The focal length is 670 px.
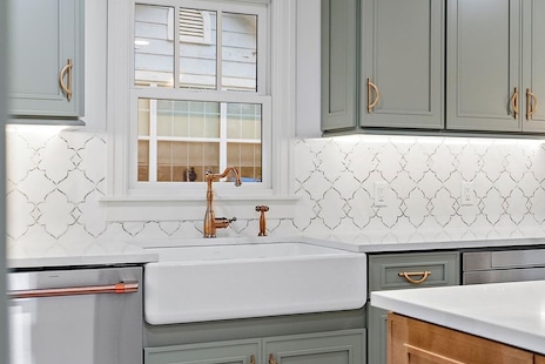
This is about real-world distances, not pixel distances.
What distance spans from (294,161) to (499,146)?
1.30 metres

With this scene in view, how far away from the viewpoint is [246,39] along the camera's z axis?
3.34 meters

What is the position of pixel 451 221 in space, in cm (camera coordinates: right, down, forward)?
(98, 22, 372)

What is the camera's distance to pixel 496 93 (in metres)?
3.47

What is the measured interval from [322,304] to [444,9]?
166 centimetres

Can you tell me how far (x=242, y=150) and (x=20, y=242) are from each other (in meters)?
1.14

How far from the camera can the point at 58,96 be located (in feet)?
8.31

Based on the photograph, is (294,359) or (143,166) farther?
(143,166)

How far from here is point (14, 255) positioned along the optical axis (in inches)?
89.3

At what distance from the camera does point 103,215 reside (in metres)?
2.94

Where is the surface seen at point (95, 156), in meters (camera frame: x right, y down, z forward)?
(-0.78, -0.11, 2.92)

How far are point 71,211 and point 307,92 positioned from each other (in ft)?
4.29

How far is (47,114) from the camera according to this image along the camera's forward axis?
252 cm

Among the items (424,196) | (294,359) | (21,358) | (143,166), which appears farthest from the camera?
(424,196)

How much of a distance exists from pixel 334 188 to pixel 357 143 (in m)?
0.27

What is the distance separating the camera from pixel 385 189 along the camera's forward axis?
3547 mm

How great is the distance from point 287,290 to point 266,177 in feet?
3.03

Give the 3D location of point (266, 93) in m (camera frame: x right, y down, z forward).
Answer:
(-0.03, -0.44, 3.35)

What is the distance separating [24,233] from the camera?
2.78m

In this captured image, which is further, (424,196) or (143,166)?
(424,196)

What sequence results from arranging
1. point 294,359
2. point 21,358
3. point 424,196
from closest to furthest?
point 21,358
point 294,359
point 424,196

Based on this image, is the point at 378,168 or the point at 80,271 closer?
the point at 80,271

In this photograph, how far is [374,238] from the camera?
300 centimetres
